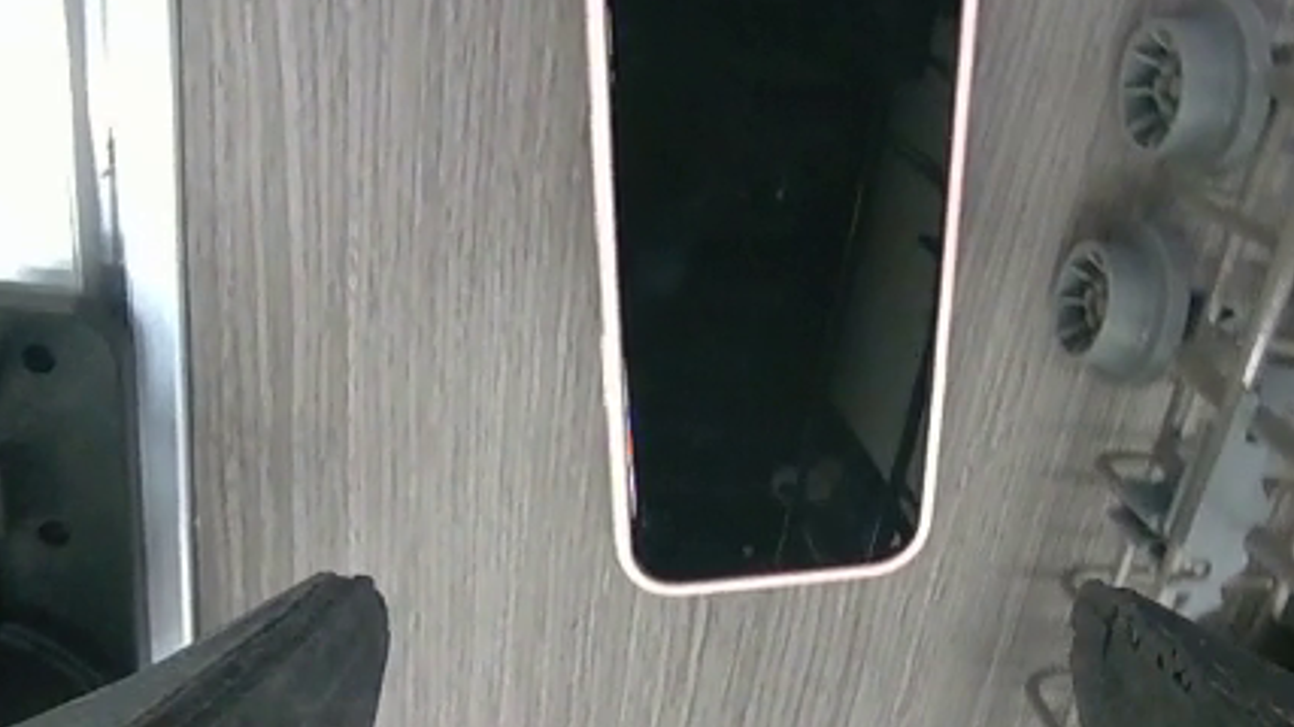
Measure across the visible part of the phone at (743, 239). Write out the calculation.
Actual size ≈ 7.6 cm
Opposite edges: (598, 239), (956, 239)
Apparent size = 956 − 598 = 358 px
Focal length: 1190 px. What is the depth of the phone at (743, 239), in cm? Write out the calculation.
Distance = focal length × actual size / apparent size = 1190 × 7.6 / 358 = 25.3 cm
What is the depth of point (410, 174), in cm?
23.7
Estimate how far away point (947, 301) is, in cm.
26.0
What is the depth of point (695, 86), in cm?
23.2
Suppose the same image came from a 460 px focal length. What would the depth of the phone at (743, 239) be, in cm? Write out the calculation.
Distance = focal length × actual size / apparent size = 460 × 7.6 / 358 = 9.8 cm
